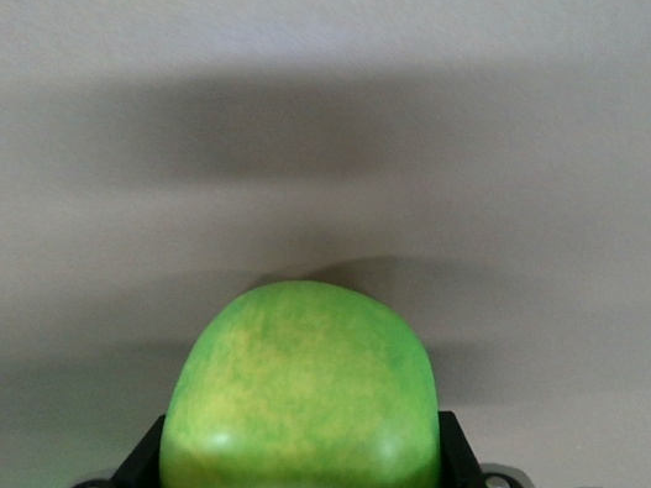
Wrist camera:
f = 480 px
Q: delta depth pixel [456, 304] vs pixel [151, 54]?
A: Pixel [456, 304] sits deeper in the scene than pixel [151, 54], by 0.031 meters.
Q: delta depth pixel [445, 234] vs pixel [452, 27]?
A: Pixel [445, 234] sits deeper in the scene than pixel [452, 27], by 0.026 meters.
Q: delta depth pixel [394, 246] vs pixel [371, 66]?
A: Pixel [394, 246] sits deeper in the scene than pixel [371, 66], by 0.024 meters.
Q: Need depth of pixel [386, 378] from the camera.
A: The range from the camera to pixel [386, 378] is 0.114 meters.
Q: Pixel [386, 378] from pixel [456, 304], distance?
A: Straight-line distance, pixel [386, 378] to pixel [456, 304]: 0.060 meters.
